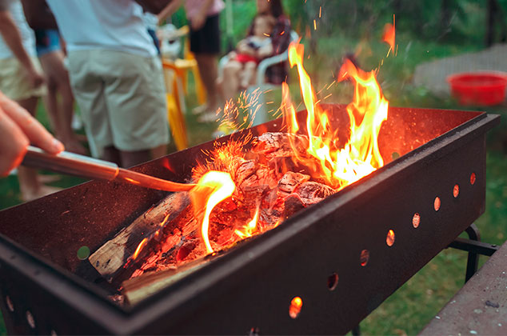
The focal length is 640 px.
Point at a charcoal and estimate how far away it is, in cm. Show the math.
Pixel: (280, 145)
Edge pixels: (252, 146), (307, 143)
Span in the image = sqrt((307 - 252)**2 + (146 - 143)**2) = 55 px
True span ~ 8.9 cm
Distance = focal length * true span / span in the image = 640 * 8.9 / 55 = 103.6 cm
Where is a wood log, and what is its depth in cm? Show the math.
Pixel: (137, 234)
Edge pixels: (95, 268), (187, 193)
Span in the image = sqrt((187 - 95)**2 + (268 - 193)**2) = 119 px
True span ~ 16.9 cm
Distance = focal length * true span / span in the image = 640 * 16.9 / 119 = 90.9 cm
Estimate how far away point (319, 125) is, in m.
1.183
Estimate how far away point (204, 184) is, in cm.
95.6
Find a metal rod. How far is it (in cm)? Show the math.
Pixel: (97, 170)
Edge pixels: (25, 155), (193, 187)
Span in the image = sqrt((193 - 25)**2 + (187 - 155)**2) = 171 px
True span ~ 19.8 cm
Distance = focal length * true span / span in the image = 640 * 19.8 / 171 = 74.1 cm
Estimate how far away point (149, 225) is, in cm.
93.2
